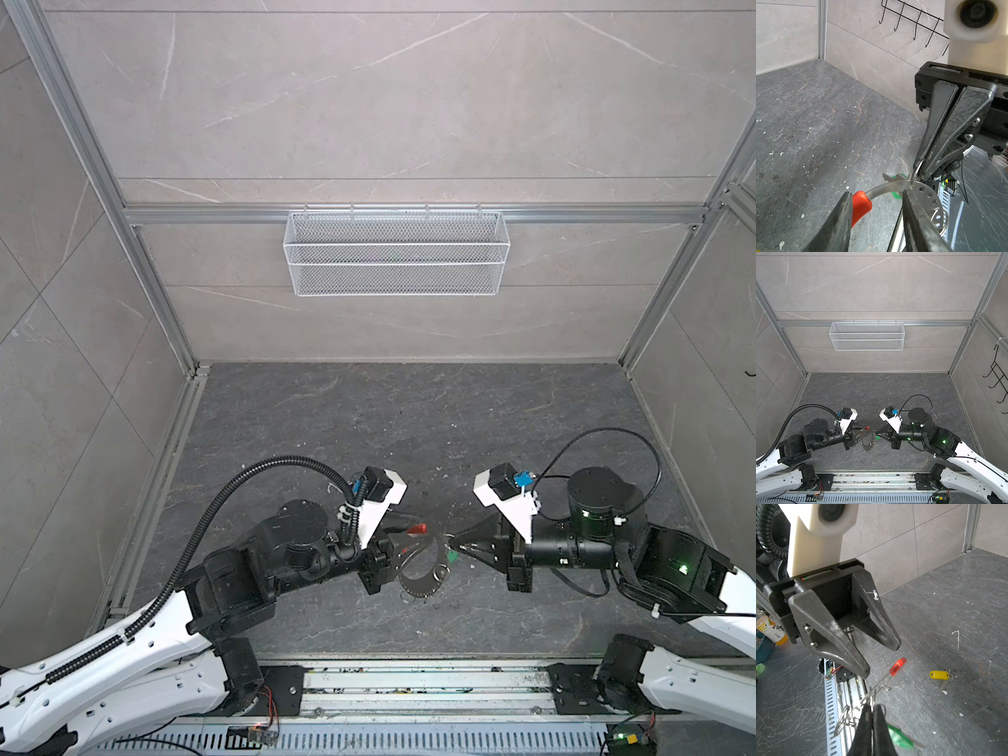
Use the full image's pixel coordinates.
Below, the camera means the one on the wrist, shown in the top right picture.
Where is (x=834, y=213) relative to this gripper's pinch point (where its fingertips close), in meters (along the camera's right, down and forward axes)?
(-0.021, -0.004, -0.022)

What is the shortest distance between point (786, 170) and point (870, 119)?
1.089ft

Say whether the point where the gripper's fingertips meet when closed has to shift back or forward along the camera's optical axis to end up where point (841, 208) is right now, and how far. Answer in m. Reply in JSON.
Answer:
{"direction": "back", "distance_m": 0.017}

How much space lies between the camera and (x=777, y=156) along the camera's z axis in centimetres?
37.9

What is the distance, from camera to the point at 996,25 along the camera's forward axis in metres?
0.077

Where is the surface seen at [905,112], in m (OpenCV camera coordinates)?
(0.117, -0.062, 0.702)

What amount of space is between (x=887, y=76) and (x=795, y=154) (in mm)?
548

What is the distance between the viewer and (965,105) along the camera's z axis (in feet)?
0.368

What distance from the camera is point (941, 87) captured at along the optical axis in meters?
0.127

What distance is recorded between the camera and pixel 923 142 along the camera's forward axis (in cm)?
11.7

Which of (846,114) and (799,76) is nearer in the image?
(846,114)

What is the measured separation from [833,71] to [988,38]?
0.778 m

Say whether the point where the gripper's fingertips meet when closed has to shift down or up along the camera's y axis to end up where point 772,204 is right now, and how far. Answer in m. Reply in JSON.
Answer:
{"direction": "down", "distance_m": 0.116}

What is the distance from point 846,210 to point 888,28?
711 millimetres

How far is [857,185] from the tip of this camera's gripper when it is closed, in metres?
0.327

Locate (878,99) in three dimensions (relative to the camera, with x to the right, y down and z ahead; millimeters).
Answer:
(-20, -126, 702)

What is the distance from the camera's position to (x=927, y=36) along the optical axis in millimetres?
574

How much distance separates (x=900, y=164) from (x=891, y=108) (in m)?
0.287

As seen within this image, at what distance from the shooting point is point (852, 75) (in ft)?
2.730

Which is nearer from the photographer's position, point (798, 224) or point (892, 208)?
point (798, 224)

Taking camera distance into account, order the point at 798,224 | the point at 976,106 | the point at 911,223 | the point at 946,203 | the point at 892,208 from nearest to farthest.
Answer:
the point at 911,223, the point at 976,106, the point at 798,224, the point at 892,208, the point at 946,203

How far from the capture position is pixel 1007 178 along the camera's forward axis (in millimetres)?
603

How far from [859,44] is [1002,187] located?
2.821ft

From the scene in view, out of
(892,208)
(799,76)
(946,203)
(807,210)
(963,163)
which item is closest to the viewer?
(807,210)

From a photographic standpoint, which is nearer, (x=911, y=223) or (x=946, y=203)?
(x=911, y=223)

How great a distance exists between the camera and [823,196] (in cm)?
35.5

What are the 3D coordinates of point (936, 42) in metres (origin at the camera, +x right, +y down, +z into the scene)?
(0.223, -0.322, 0.573)
